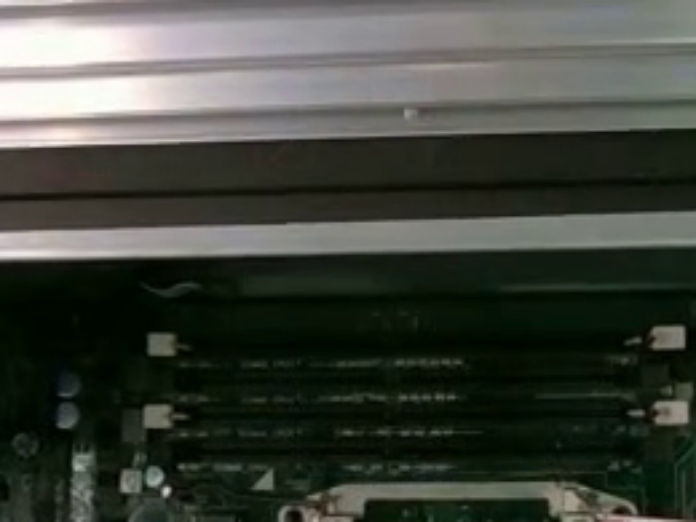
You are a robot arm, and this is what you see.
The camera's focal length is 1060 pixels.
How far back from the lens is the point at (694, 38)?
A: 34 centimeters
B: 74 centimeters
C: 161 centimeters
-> A
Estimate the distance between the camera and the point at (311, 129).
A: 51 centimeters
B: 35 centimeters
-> B
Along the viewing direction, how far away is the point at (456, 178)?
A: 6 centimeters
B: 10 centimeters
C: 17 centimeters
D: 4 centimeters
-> C
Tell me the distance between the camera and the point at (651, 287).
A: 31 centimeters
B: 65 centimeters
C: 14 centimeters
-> A
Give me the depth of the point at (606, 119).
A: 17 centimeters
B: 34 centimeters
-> B
